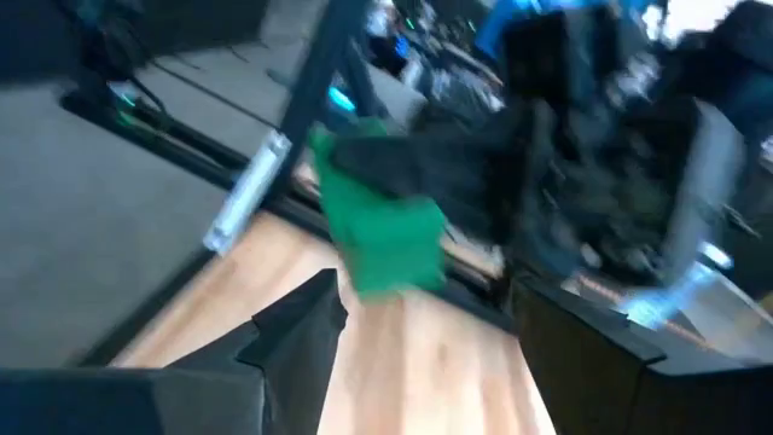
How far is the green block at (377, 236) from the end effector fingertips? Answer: 33 mm.
